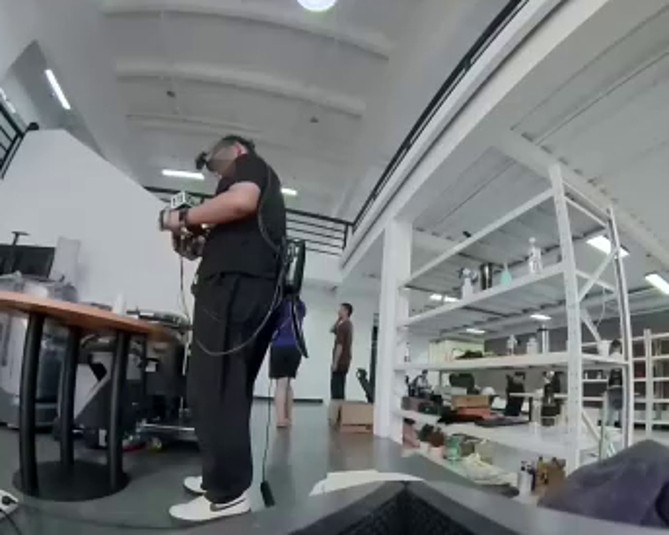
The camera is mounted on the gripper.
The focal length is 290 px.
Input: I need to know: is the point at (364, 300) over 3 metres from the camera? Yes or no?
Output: yes
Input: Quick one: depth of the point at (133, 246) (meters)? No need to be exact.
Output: The point at (133, 246) sits about 3.4 metres away.
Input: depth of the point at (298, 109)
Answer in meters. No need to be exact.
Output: Somewhere near 6.0 metres.
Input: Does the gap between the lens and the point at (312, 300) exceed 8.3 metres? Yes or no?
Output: no
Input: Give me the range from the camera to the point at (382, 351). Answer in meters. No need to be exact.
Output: That's 2.8 metres.
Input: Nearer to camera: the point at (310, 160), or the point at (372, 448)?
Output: The point at (372, 448), I think.
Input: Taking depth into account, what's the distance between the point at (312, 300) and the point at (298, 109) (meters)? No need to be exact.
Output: approx 3.9 metres
